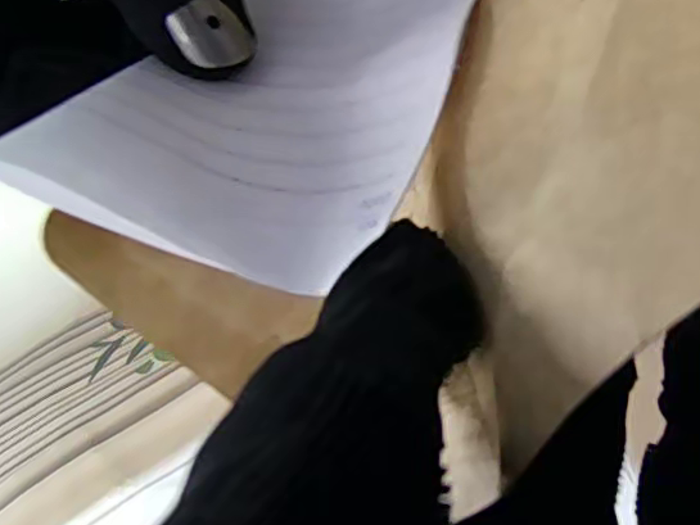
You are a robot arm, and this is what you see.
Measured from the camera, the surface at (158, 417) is sixty-eight centimetres away.
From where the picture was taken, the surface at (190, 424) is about sixty-six centimetres away.
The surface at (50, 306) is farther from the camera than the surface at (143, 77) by seventy-five centimetres.
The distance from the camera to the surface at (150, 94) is sixteen centimetres.
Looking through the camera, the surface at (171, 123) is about sixteen centimetres away.
